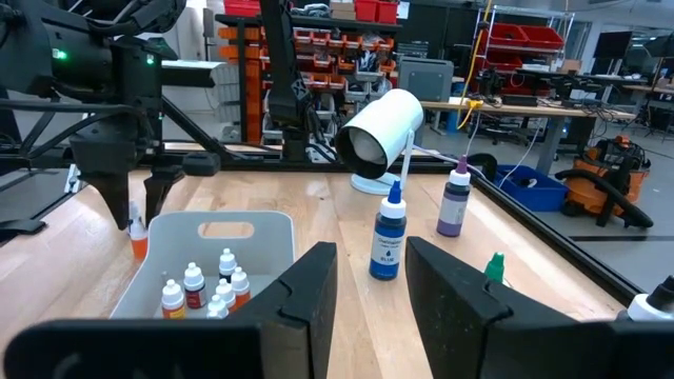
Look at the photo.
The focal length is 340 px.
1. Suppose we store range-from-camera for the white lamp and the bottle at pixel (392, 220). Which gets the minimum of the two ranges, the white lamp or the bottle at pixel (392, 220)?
The bottle.
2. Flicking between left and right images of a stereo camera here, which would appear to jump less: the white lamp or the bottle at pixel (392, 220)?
The white lamp.
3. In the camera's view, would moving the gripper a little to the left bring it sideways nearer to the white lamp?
No.
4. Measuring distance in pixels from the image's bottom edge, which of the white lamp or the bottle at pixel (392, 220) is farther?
The white lamp.
